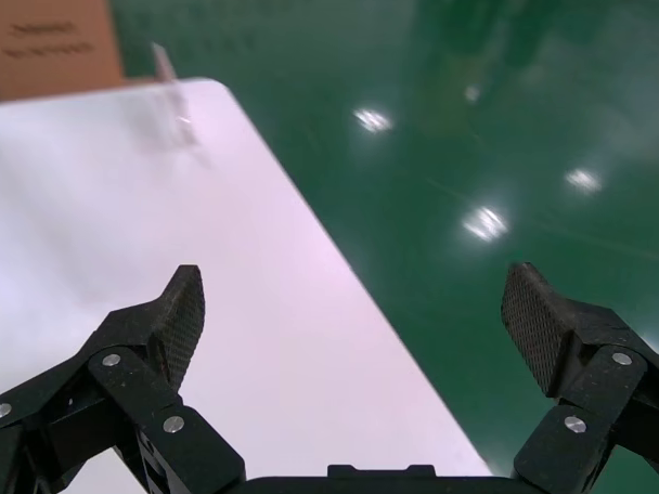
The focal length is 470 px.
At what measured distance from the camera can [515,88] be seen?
2420mm

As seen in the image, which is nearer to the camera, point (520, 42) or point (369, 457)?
point (369, 457)

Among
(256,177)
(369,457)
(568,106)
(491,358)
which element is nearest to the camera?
(369,457)

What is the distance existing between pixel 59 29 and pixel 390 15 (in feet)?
6.771

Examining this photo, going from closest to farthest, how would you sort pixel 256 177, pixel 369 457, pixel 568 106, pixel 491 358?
pixel 369 457 → pixel 256 177 → pixel 491 358 → pixel 568 106

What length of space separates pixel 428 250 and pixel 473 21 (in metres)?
1.905

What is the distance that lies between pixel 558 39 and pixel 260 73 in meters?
1.766

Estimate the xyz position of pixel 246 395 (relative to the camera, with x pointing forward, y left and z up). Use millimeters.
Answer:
(531, 94, -169)

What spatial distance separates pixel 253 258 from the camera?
2.179 feet

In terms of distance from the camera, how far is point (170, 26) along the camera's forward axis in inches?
104.53

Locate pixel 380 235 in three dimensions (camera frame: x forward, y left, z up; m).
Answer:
(1.707, -0.184, 0.041)

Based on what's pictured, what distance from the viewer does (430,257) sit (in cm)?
165.3

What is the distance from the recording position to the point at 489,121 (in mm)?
2212

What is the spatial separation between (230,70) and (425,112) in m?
0.995

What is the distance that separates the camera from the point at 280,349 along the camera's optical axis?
0.574 metres

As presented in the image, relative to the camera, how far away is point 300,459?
0.492 metres

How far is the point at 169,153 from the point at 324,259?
0.338 metres

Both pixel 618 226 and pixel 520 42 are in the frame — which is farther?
pixel 520 42

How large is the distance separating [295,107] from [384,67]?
0.599 meters

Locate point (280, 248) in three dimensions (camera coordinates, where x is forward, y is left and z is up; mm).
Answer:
(682, 71, -2)

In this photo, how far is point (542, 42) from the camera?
2741 millimetres

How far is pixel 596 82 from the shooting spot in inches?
97.93

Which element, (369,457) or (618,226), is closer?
(369,457)
